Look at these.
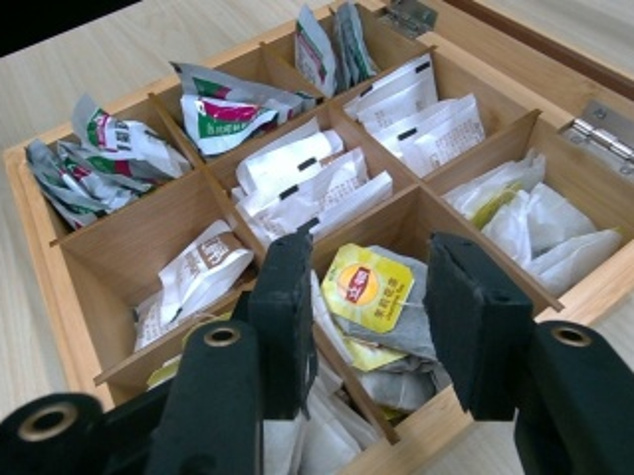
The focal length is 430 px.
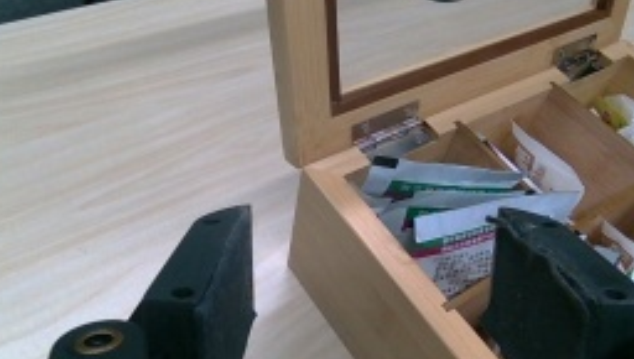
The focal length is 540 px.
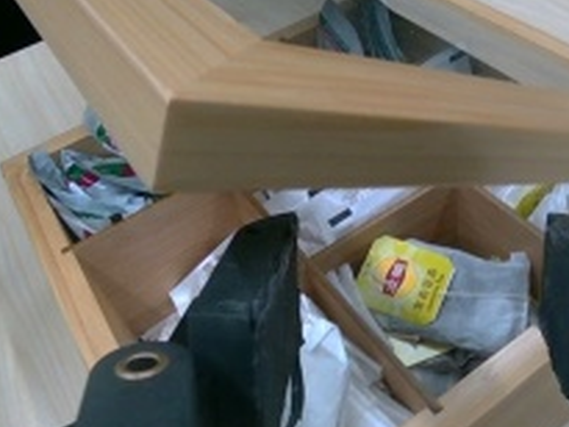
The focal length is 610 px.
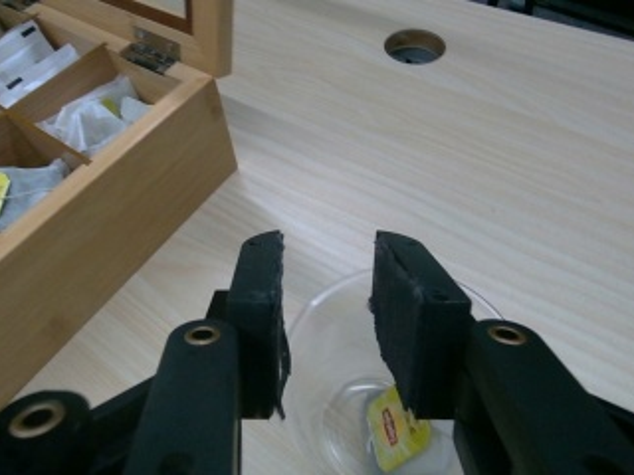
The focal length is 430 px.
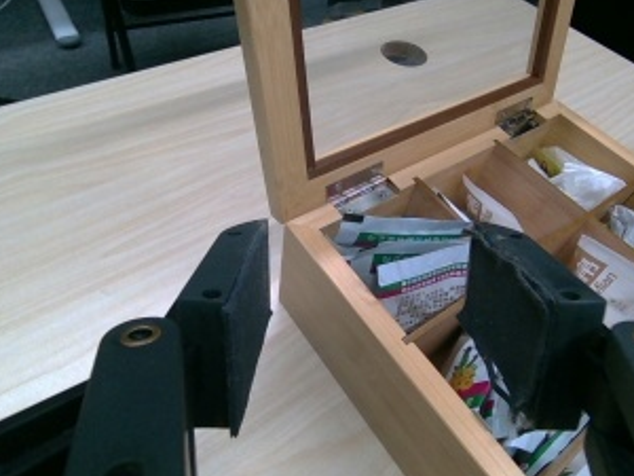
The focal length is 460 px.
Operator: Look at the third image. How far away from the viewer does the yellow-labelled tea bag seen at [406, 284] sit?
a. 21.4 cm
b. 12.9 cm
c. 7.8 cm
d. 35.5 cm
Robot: a.
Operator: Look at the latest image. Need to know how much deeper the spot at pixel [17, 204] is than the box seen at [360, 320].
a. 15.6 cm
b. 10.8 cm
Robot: b.
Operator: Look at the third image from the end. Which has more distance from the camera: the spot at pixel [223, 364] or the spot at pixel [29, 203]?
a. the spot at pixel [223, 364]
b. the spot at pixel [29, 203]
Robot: b.
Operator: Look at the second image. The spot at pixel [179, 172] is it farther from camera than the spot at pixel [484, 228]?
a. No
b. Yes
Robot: b.
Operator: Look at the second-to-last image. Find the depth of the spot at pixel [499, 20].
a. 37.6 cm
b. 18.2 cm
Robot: a.
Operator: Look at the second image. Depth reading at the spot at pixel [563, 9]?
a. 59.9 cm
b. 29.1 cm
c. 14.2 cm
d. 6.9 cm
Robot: b.
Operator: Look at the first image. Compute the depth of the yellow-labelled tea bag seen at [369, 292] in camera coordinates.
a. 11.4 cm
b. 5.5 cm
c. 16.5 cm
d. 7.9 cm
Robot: c.
